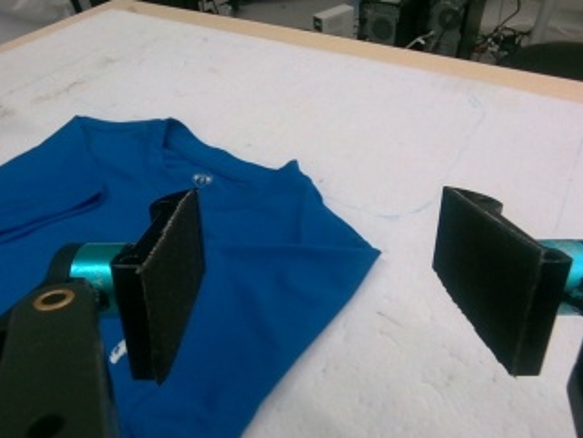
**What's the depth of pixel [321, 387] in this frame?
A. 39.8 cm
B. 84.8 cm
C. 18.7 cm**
C.

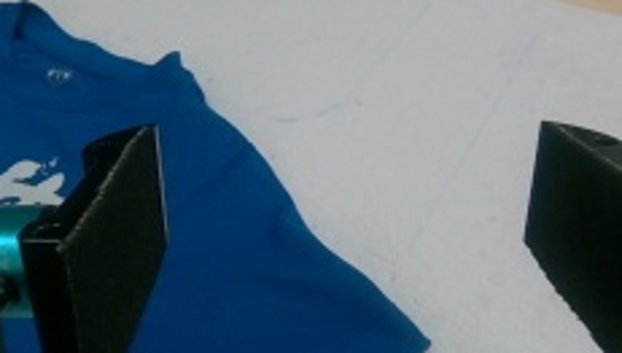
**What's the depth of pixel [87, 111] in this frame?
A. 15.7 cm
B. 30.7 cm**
B.

